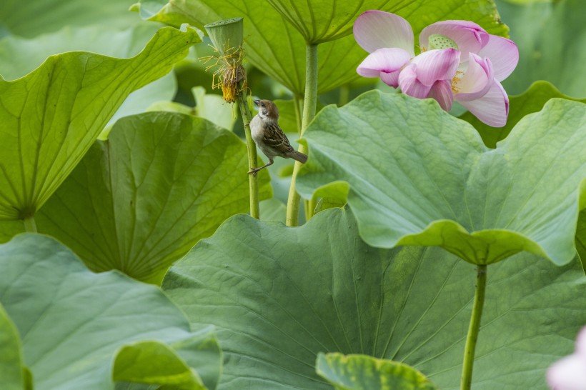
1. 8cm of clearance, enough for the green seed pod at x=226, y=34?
Yes
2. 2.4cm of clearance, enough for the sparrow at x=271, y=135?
No
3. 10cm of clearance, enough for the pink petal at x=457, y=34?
Yes
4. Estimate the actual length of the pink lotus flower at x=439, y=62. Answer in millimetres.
About 261mm
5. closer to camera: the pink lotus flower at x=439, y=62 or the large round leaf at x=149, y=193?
The pink lotus flower
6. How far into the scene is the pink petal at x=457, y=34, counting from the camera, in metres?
About 1.808m
